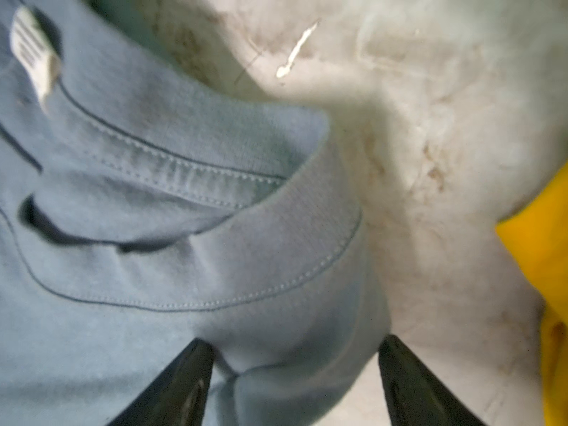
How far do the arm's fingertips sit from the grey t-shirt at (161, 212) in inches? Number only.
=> 2.8
